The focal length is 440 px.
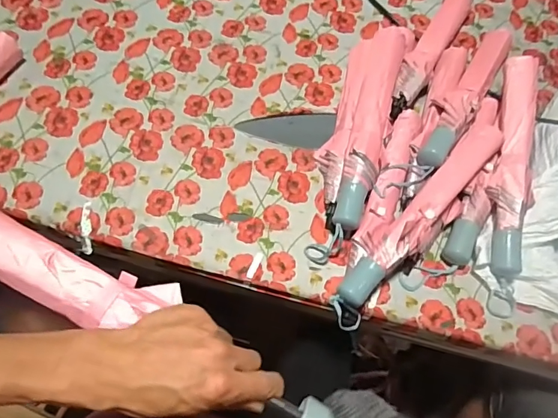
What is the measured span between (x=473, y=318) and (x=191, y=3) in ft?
2.331

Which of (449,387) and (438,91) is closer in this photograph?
(438,91)

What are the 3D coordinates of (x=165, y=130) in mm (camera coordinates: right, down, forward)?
(-178, -123, 690)

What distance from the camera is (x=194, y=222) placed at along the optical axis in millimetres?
628

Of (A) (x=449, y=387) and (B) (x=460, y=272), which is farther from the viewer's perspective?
(A) (x=449, y=387)

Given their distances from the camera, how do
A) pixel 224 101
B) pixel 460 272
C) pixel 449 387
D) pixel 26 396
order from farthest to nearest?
pixel 449 387
pixel 224 101
pixel 460 272
pixel 26 396

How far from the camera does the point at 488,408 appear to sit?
0.791 meters

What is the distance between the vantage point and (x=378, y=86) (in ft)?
2.211

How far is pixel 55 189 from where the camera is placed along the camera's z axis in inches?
24.79

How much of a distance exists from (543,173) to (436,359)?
760 mm

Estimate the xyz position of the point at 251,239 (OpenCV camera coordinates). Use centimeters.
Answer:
(-3.9, 4.4, 62.4)

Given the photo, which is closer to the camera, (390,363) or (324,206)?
(324,206)

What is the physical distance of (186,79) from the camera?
73.3cm

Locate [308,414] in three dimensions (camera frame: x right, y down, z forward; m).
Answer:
(0.024, 0.169, 0.362)

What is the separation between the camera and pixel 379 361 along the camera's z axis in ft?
4.082

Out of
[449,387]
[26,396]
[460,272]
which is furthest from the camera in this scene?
[449,387]

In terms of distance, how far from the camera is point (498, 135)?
2.145 feet

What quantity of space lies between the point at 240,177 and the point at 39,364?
40.2cm

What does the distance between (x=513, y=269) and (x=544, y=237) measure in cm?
6.9

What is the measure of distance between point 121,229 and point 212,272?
142mm

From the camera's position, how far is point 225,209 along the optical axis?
25.21 inches

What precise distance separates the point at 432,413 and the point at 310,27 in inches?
39.85

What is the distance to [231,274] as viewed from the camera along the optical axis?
0.603 m
